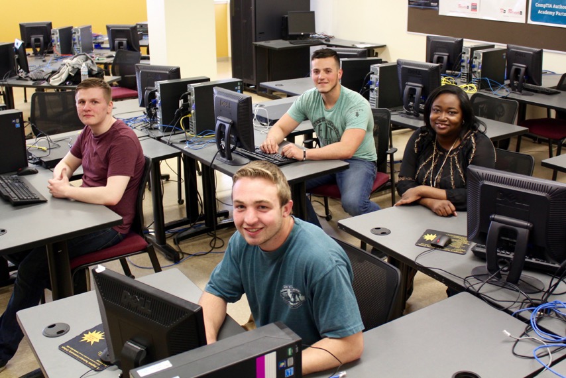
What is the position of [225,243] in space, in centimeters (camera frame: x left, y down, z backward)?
(40, 38, -414)

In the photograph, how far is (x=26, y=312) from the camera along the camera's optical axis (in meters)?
2.05

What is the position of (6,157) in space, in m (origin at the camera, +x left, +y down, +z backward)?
(1.53, -0.17, -3.31)

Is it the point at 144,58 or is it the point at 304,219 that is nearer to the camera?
the point at 304,219

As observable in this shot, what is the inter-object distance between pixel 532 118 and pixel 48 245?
5429 millimetres

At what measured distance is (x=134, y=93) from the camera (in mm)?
6477

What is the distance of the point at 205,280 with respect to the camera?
11.9 ft

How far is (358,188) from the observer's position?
12.0 ft

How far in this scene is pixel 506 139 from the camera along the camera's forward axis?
432cm

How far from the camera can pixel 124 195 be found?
303 cm

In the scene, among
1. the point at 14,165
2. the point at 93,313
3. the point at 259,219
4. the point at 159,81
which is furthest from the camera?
the point at 159,81

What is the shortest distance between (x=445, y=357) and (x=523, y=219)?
613 mm

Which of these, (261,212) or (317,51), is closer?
(261,212)

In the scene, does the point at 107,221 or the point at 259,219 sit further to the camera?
the point at 107,221

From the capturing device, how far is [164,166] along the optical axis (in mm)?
5750

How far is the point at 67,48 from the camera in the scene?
761 centimetres

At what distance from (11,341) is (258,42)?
248 inches

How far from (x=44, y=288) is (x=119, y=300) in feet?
5.10

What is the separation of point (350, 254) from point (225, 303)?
1.64 ft

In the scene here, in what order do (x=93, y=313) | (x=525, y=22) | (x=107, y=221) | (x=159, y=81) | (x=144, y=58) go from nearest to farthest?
(x=93, y=313), (x=107, y=221), (x=159, y=81), (x=525, y=22), (x=144, y=58)

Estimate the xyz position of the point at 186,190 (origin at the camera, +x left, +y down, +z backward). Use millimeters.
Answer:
(688, 12, -4281)

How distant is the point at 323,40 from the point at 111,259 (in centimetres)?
627

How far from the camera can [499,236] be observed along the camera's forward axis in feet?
7.00
